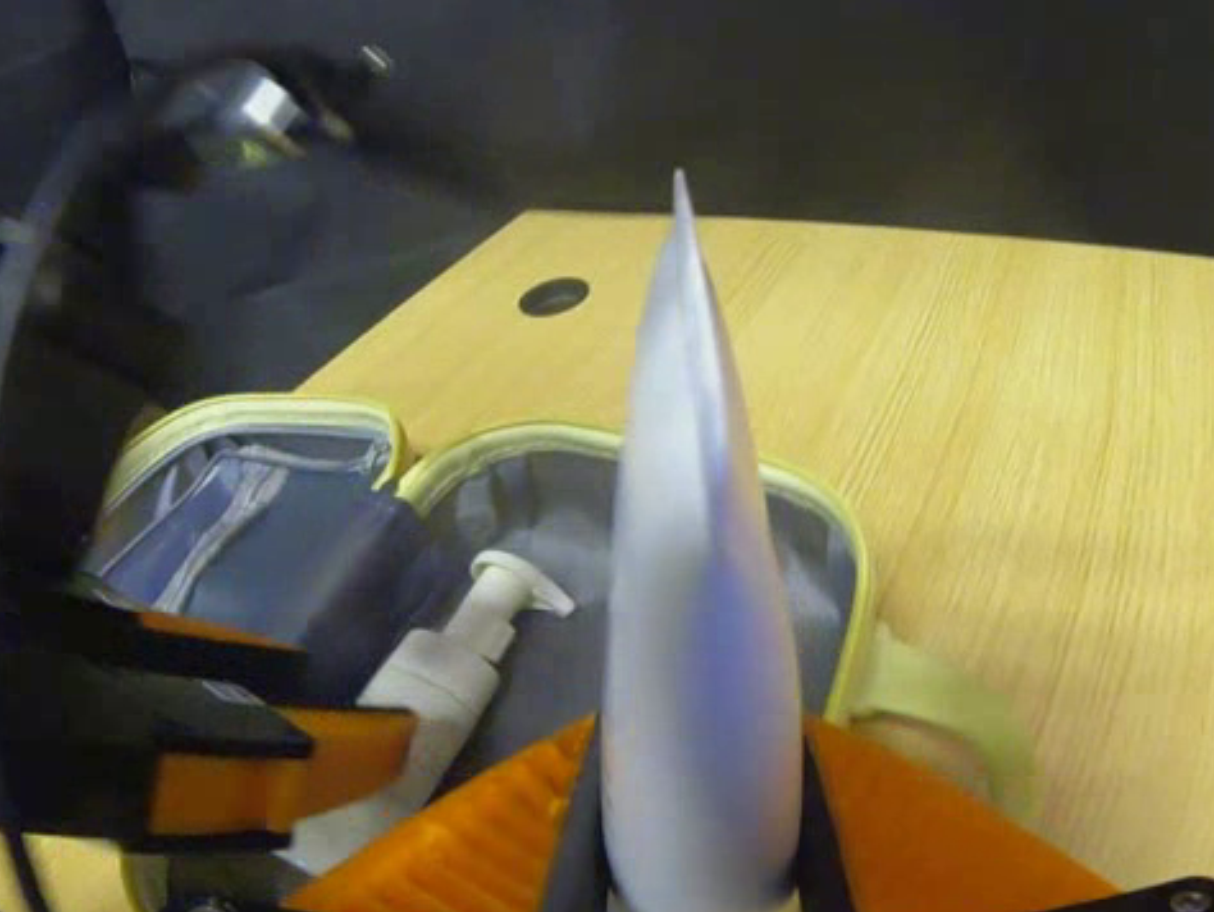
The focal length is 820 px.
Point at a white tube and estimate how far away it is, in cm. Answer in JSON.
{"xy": [705, 662], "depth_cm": 10.2}
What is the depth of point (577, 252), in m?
0.64
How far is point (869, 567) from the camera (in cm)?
25.8
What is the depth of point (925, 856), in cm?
8.9
